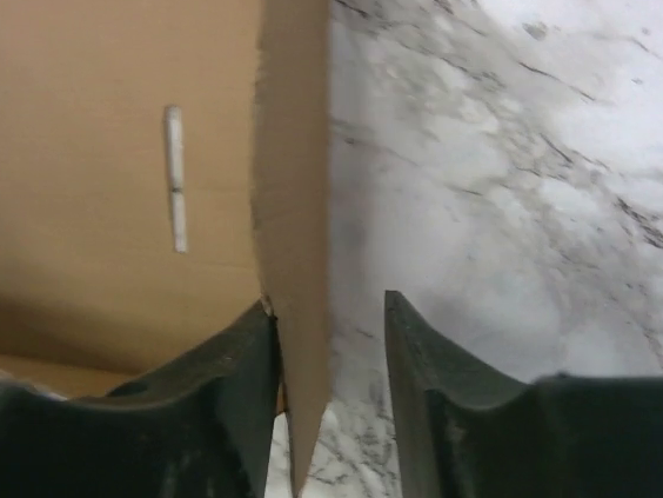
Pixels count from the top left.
Checking the spot at (469, 105) against the spot at (233, 477), the farther from the camera turns out to be the spot at (469, 105).
The camera sees the spot at (60, 161) at a depth of 8.1 in.
Measured from the camera, the spot at (319, 281) is 6.9 in away.
The spot at (352, 197) has a depth from the camera of 6.8 in.
In this photo, of the spot at (75, 280) and the spot at (655, 276), the one closer to the camera is the spot at (655, 276).
The distance separating the spot at (75, 280) and the spot at (319, 281) is roughly 4.8 in.
